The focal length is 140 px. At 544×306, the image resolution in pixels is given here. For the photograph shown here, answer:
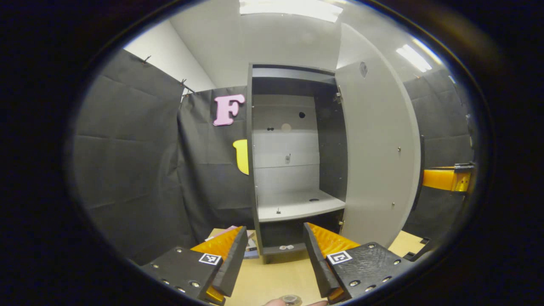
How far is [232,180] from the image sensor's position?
57.9 centimetres

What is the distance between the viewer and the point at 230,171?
0.58 m

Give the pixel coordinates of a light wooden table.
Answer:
(276,282)

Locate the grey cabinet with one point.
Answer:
(293,205)
